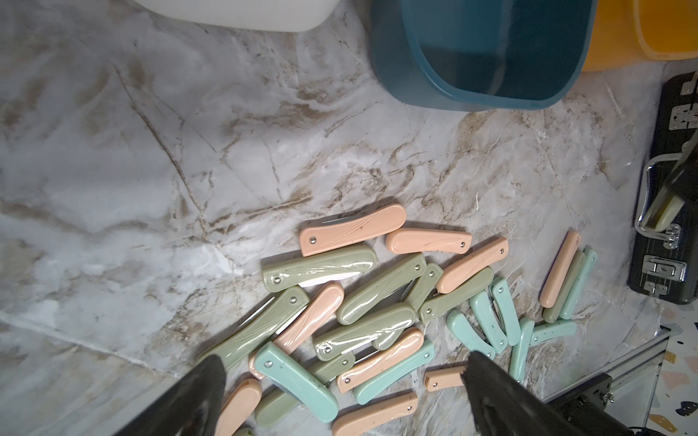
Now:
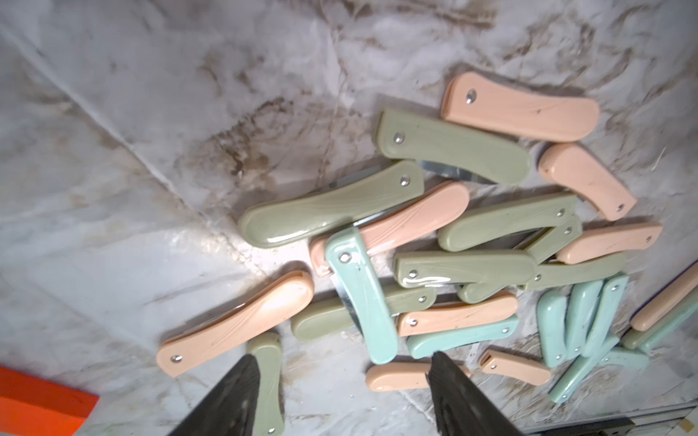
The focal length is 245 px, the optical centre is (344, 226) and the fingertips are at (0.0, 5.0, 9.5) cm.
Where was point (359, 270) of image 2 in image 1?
[281, 367]
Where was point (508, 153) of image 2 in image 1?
[354, 256]
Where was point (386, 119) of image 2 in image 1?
[264, 273]
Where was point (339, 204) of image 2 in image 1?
[257, 330]
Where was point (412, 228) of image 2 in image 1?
[313, 322]
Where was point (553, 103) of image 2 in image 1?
[368, 219]
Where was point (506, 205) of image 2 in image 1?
[376, 278]
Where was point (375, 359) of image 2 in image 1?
[324, 420]
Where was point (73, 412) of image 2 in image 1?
out of view
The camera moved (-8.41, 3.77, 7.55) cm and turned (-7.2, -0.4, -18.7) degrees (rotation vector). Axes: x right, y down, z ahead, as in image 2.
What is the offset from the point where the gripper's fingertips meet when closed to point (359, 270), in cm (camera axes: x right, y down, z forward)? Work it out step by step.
In image 1: (281, 367)
Lens distortion: small
Corrected for the turn = (281, 367) rotated by (7.2, 0.4, 18.7) degrees = (252, 304)
Parallax in x = 252 - 359 = -107 px
Pixels from centre = 252 - 344 = -92 px
Depth = (focal length · move right - pixels from centre · move ahead) / parallax = (245 · (-8.41) - (-92) · 7.55) / (-107) = (-2060.45 - (-694.6)) / (-107) = -1365.85 / (-107) = 12.8 cm
Right of the camera ≈ 0.7 cm
Down from the camera ≈ 2.1 cm
From the fingertips = (right, down, depth) - fingertips = (0.7, 2.1, 12.8) - (0.0, 5.0, 9.5) = (0.7, -2.9, 3.3) cm
Between the fingers? no
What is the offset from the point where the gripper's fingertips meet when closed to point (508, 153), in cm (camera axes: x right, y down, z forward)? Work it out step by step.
In image 1: (354, 256)
Lens distortion: small
Corrected for the turn = (354, 256) rotated by (7.2, 0.4, 18.7) degrees = (350, 227)
Parallax in x = 350 - 508 = -158 px
Pixels from centre = 350 - 344 = 6 px
Depth = (focal length · move right - pixels from centre · move ahead) / parallax = (245 · (-8.41) - 6 · 7.55) / (-158) = (-2060.45 - 45.3) / (-158) = -2105.75 / (-158) = 13.3 cm
Right of the camera ≈ 8.9 cm
Down from the camera ≈ -3.7 cm
From the fingertips = (right, down, depth) - fingertips = (8.9, -3.7, 13.3) - (0.0, 5.0, 9.5) = (8.9, -8.7, 3.8) cm
Between the fingers? no
